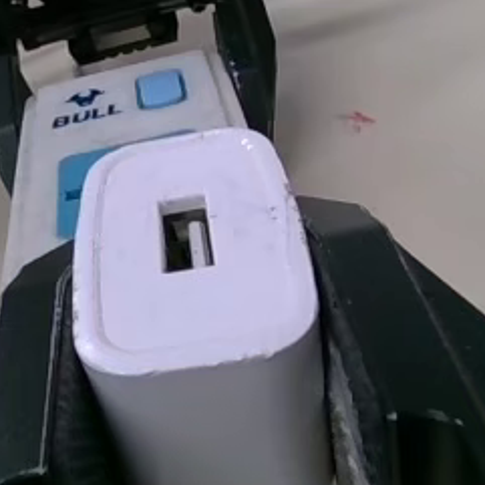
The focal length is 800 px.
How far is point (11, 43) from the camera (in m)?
0.217
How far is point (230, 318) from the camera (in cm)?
7.1
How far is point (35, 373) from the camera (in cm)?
7.0
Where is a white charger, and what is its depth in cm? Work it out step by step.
Location: (198, 306)
Edges: (95, 389), (320, 361)
Size in the image = sqrt((320 - 95)^2 + (389 - 361)^2) = 227 px
Actual size ≈ 2.0 cm
Distance = focal length * actual size / size in the image = 800 * 2.0 / 227 = 7.0 cm
